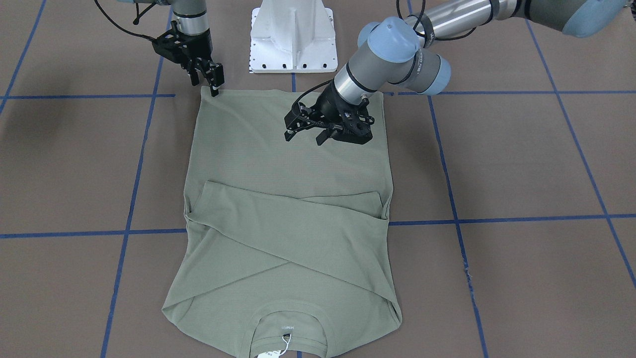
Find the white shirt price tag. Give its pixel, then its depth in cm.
(272, 353), 71.6 cm
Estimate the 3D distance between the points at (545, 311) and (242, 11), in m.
1.203
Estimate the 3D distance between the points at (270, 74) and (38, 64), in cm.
68.0
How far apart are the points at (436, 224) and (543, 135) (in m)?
0.442
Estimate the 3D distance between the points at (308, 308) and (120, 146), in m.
0.641
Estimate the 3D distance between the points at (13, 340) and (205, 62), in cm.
73.3
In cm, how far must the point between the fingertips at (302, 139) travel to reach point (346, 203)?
19.6
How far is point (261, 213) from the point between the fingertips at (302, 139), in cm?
20.5
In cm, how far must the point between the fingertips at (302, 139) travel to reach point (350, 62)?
22.9
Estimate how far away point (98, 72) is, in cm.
100.3
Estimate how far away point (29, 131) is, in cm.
91.1
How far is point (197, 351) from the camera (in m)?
0.713
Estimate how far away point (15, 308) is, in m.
0.728
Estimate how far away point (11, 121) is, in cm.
92.1
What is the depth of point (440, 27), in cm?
72.5
